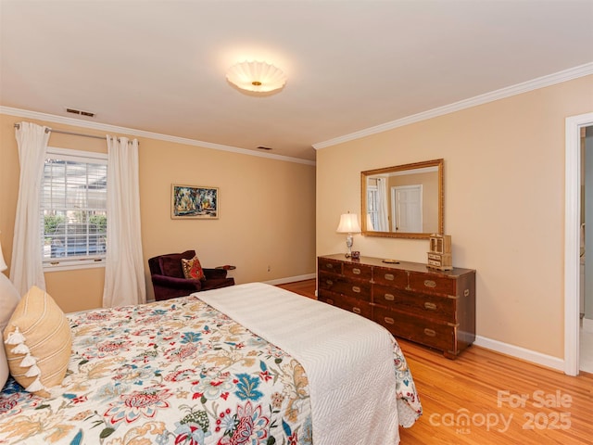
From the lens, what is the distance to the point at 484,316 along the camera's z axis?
2939mm

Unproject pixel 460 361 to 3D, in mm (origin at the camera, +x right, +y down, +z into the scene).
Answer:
(1531, 1297, 2660)

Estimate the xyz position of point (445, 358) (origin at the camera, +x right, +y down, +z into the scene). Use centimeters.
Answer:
(142, 130, 272)

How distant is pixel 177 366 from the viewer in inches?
51.8

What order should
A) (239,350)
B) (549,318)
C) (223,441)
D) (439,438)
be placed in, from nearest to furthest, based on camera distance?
(223,441), (239,350), (439,438), (549,318)

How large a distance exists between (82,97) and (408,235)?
397cm

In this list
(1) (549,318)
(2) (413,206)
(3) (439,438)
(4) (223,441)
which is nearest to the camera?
(4) (223,441)

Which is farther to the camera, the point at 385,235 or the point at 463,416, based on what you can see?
the point at 385,235

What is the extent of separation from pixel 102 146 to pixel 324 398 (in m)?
4.17

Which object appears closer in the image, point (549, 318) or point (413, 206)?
point (549, 318)

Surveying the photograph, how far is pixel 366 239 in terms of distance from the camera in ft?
13.6

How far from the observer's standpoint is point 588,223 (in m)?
3.34

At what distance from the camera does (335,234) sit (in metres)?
4.66

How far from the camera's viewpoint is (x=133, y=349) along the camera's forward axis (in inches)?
58.8

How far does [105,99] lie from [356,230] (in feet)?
10.9

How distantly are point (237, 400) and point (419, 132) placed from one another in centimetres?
344

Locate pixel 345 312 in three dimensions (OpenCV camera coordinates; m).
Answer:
(0.35, 0.64, 2.02)

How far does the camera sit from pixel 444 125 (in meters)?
3.25

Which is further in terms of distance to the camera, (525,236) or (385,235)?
(385,235)

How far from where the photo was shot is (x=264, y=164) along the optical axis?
5.49 metres

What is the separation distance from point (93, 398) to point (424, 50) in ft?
9.28

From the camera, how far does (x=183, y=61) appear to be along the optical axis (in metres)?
2.28

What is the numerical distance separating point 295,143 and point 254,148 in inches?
32.9
